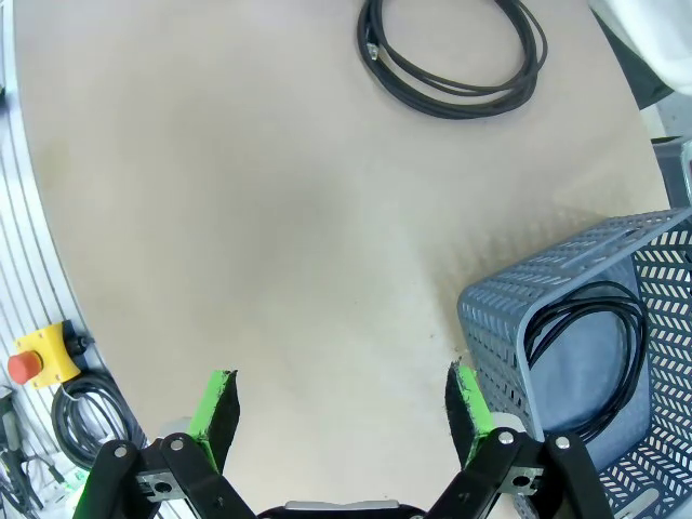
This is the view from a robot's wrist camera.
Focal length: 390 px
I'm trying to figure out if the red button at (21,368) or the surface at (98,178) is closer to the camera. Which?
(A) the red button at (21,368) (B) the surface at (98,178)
(B)
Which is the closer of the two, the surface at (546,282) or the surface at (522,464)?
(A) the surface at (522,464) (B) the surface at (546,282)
(A)
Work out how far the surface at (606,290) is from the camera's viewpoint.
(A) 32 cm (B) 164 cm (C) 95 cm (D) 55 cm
(A)
